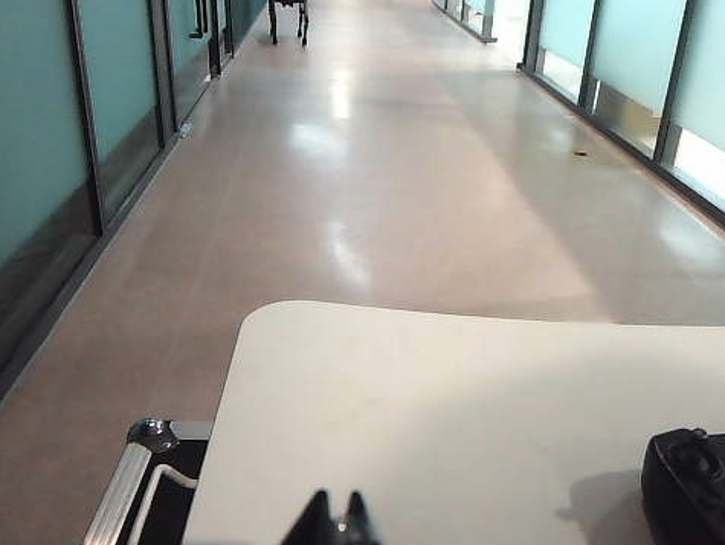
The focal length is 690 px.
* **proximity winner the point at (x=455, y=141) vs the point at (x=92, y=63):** The point at (x=92, y=63).
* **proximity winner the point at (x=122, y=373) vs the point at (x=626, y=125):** The point at (x=122, y=373).
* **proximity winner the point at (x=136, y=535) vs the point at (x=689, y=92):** The point at (x=136, y=535).
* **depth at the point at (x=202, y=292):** 2.05 meters.
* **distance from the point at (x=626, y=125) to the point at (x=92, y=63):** 2.61 meters.
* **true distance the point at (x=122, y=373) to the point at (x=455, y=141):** 2.28 meters.
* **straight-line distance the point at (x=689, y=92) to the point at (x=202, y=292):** 2.22 meters.
